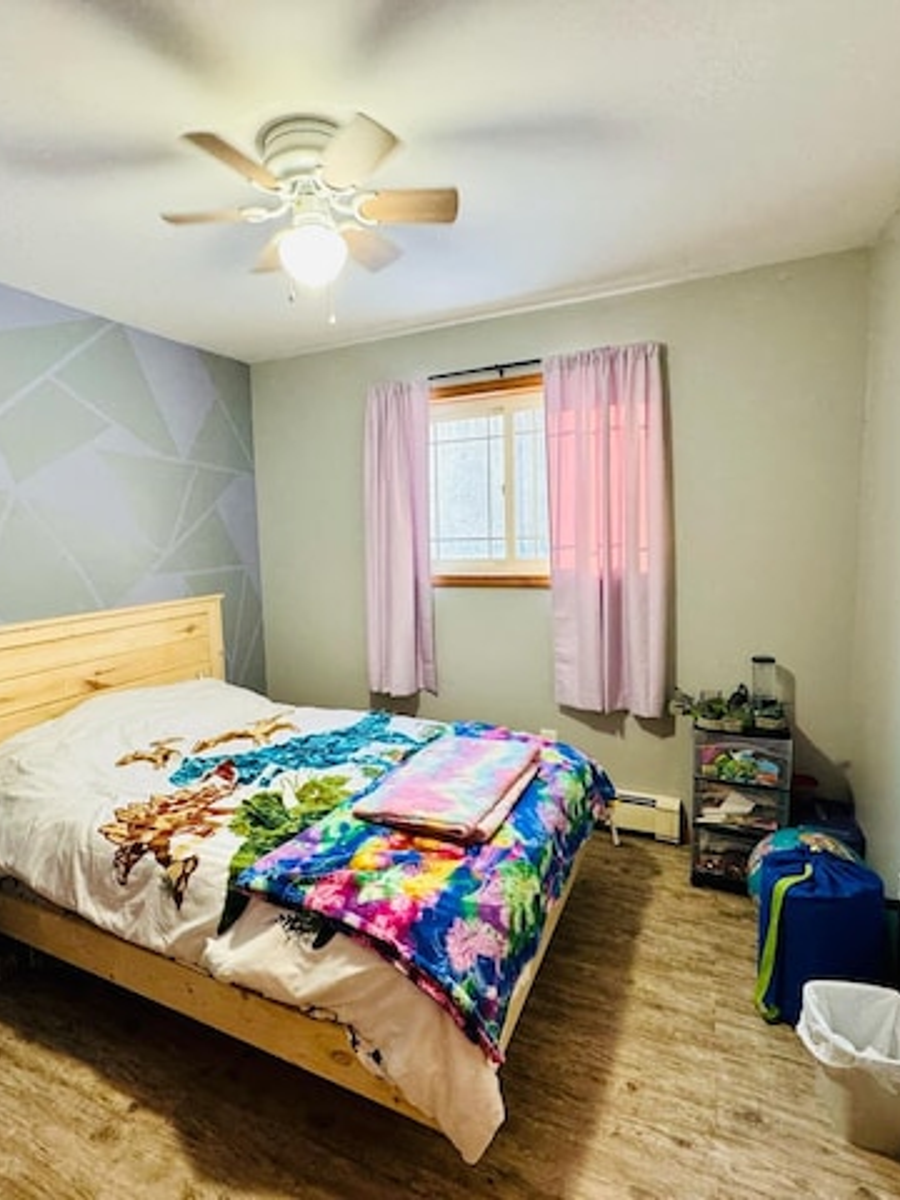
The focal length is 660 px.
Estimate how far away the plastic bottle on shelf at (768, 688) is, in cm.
297.3
